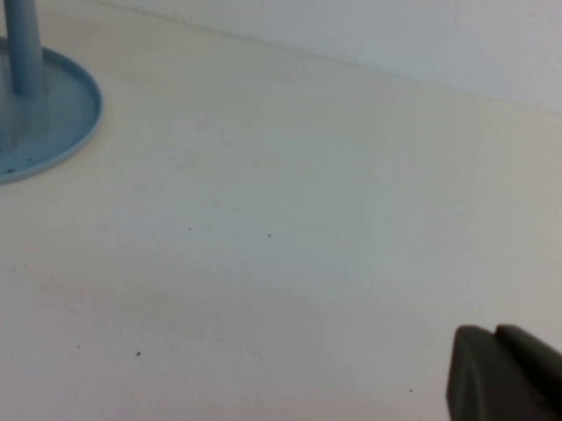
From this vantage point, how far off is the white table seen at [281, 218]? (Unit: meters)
I'd estimate 0.354 m.
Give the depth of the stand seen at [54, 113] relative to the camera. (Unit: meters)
0.382 m or so.
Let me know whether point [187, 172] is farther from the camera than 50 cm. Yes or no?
No.
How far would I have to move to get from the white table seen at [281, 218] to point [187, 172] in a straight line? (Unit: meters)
Approximately 0.074 m.
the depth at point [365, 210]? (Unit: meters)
0.377 m from the camera.
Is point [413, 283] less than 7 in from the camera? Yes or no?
No.
